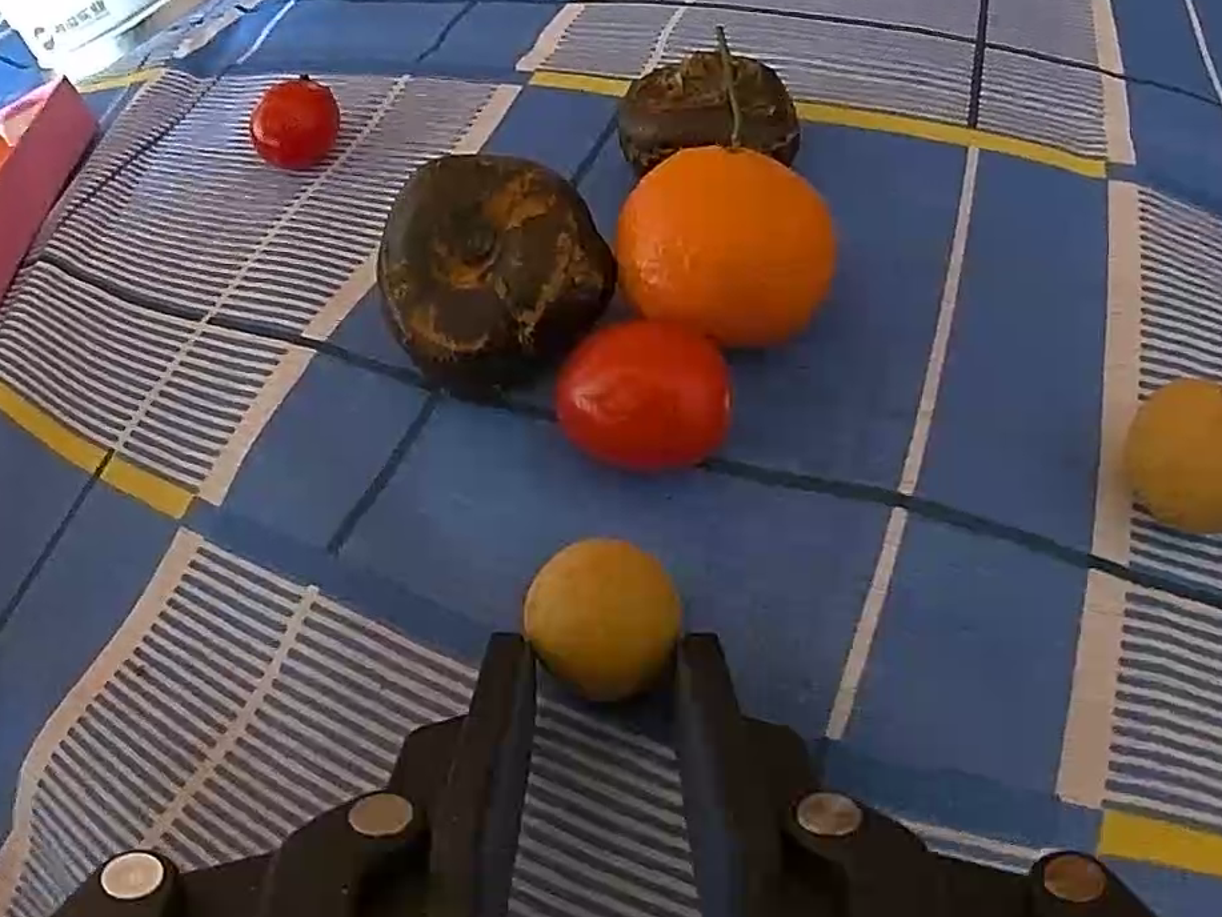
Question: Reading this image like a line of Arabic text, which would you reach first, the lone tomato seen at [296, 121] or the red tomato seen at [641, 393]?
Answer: the red tomato

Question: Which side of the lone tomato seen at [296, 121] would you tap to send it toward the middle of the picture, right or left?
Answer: left

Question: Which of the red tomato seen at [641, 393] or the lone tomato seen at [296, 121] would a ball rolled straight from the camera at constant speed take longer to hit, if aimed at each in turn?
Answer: the lone tomato

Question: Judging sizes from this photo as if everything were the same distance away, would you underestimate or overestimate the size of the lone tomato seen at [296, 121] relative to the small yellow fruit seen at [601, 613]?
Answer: underestimate

